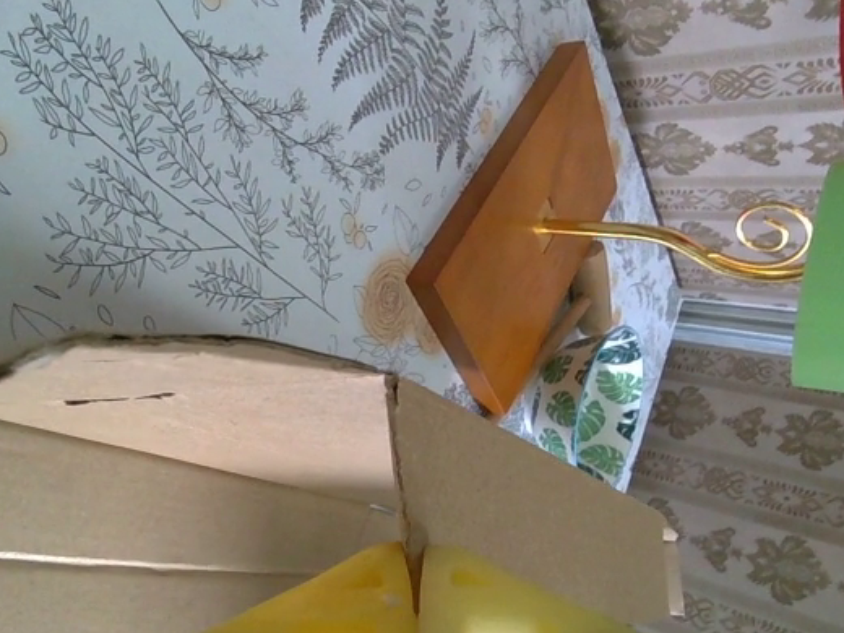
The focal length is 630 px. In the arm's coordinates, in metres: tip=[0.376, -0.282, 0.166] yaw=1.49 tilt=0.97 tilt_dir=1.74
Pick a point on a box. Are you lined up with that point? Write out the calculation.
Box: pixel (104, 497)
Going straight down, the gripper lands at: (15, 414)
Error right in the picture ~ 0.025 m
Error up in the picture ~ -0.037 m
Picture right, in the arm's axes = (cos(yaw), sin(yaw)) = (cos(1.49), sin(1.49)) = (0.081, 0.997)
Picture up, in the arm's axes = (-sin(yaw), cos(yaw)) = (-0.997, 0.081)
Move = error right * picture right + error up * picture up = 0.025 * (0.081, 0.997) + (-0.037) * (-0.997, 0.081) = (0.039, 0.022) m
New position = tip + move = (0.376, -0.282) + (0.039, 0.022) = (0.415, -0.260) m
Distance to move = sqrt(0.039**2 + 0.022**2) = 0.045 m
Lined up (within 0.02 m)? 0.045 >= 0.02, so no
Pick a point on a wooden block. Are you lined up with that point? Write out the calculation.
Wooden block: pixel (490, 281)
Going straight down, the gripper lands at: (15, 414)
Error right in the picture ~ 0.242 m
Error up in the picture ~ 0.007 m
Picture right, in the arm's axes = (cos(yaw), sin(yaw)) = (cos(1.49), sin(1.49)) = (0.081, 0.997)
Picture up, in the arm's axes = (-sin(yaw), cos(yaw)) = (-0.997, 0.081)
Move = error right * picture right + error up * picture up = 0.242 * (0.081, 0.997) + 0.007 * (-0.997, 0.081) = (0.013, 0.242) m
New position = tip + move = (0.376, -0.282) + (0.013, 0.242) = (0.389, -0.040) m
Distance to move = sqrt(0.013**2 + 0.242**2) = 0.242 m
Lined up (within 0.02 m)? 0.242 >= 0.02, so no
